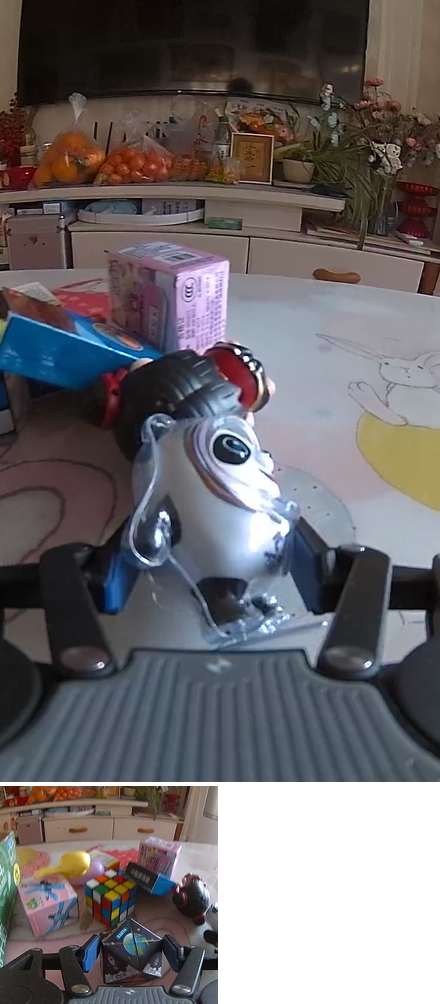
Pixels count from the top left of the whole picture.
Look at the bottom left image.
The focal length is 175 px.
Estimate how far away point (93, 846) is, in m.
0.419
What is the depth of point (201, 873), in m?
0.375
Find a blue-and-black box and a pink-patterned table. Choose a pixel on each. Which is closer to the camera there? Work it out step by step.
Blue-and-black box: at (151, 882), depth ≈ 19.2 cm
Pink-patterned table: at (165, 917), depth ≈ 25.4 cm
Compare the depths: 19.2 < 25.4
Closer to the camera: blue-and-black box
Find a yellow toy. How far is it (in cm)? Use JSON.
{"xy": [72, 865], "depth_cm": 21.0}
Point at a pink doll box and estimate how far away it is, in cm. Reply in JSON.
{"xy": [160, 858], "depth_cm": 26.6}
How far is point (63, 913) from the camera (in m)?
0.200
